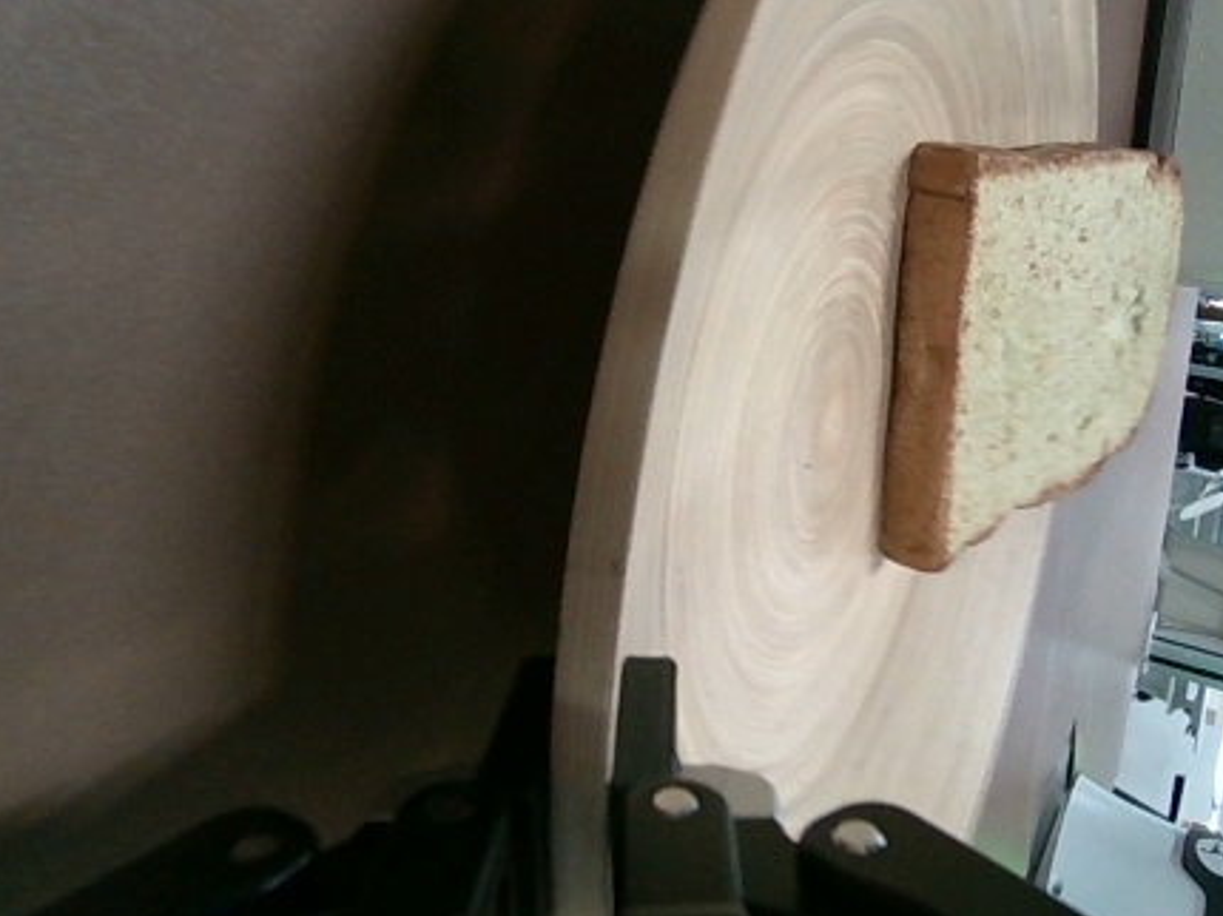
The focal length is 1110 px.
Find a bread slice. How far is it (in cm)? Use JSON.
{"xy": [1036, 248], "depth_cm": 29.3}
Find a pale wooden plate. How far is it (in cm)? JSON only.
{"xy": [903, 1], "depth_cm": 23.6}
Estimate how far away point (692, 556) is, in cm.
20.5
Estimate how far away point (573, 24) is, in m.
0.17
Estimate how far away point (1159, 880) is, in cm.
80.1
